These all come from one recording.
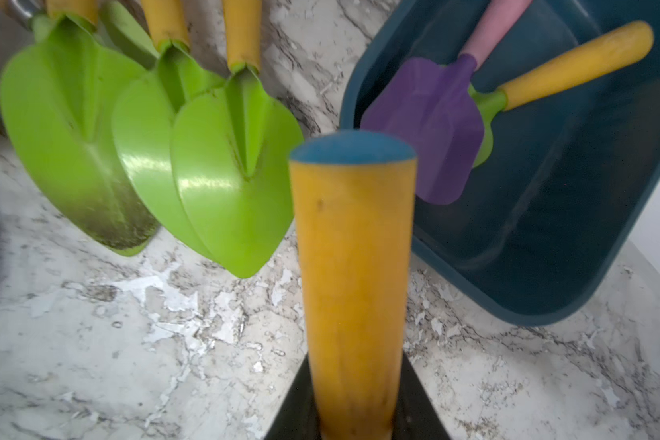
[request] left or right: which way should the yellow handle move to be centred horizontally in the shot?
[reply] Left
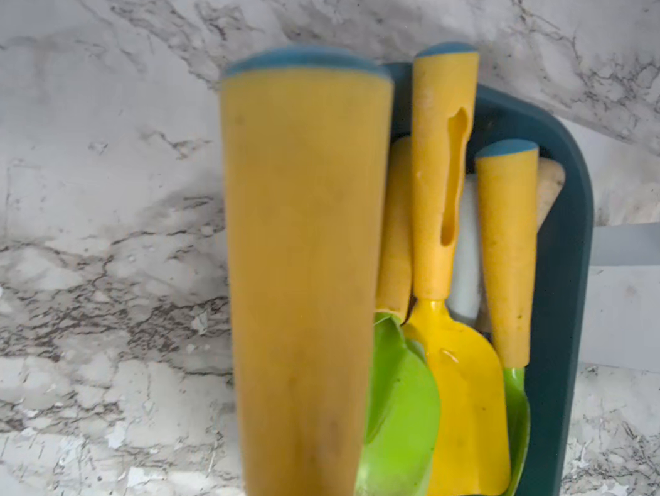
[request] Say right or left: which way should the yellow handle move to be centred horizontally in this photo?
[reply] Left
